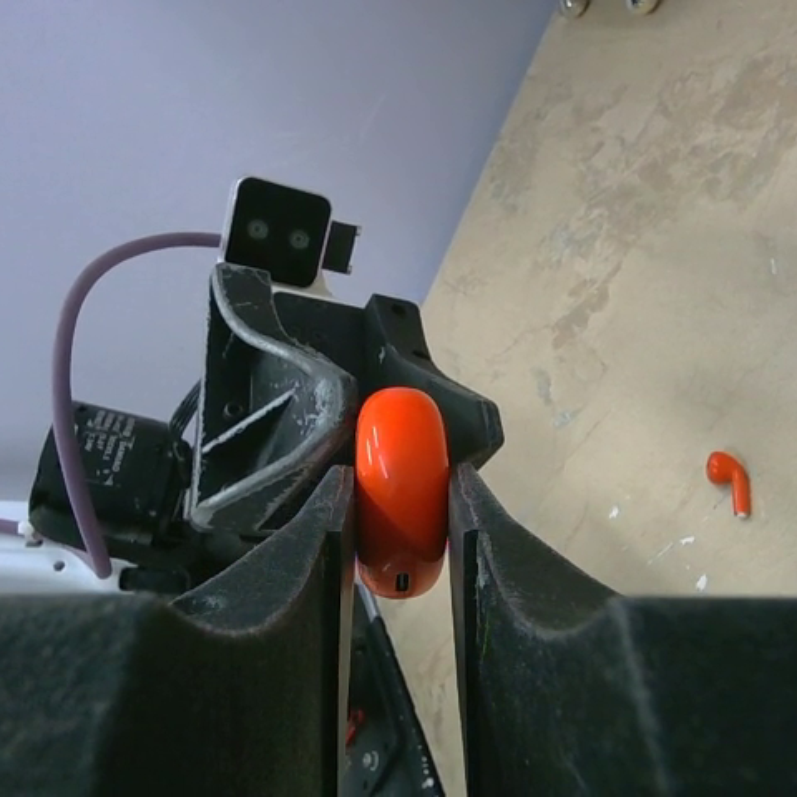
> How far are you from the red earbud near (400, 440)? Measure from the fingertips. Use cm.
~1.6cm
